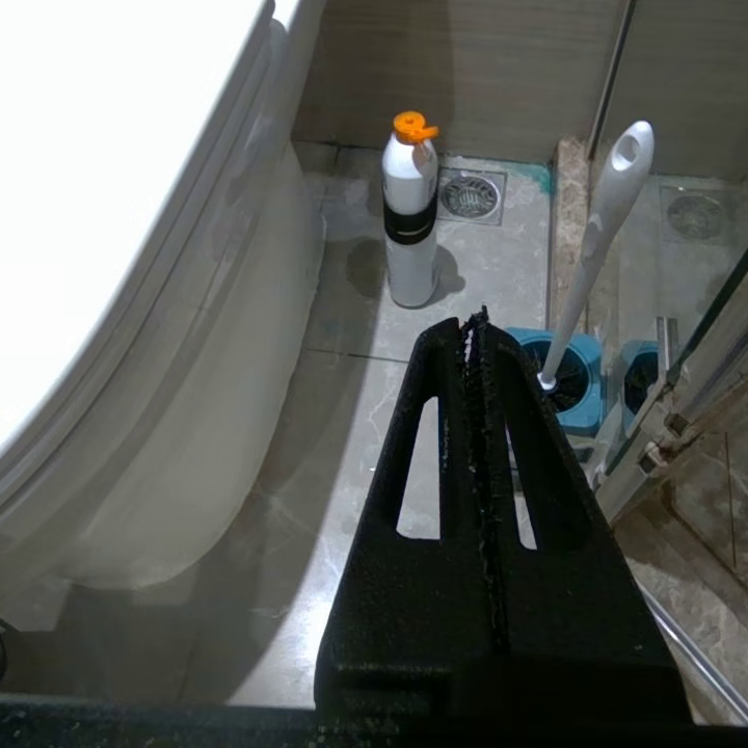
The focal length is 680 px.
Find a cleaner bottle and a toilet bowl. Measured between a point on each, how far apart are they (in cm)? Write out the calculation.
Cleaner bottle: at (407, 157), depth ~ 64.9 cm
Toilet bowl: at (28, 237), depth ~ 34.6 cm
Difference in the image plane ~ 24.3 cm
Depth difference = 64.9 - 34.6 = 30.3 cm
Distance = sqrt(difference in the image plane**2 + depth difference**2) = sqrt(24.3**2 + 30.3**2) = 38.8 cm
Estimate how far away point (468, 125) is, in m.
0.927
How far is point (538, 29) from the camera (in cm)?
79.1
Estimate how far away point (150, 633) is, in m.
0.659
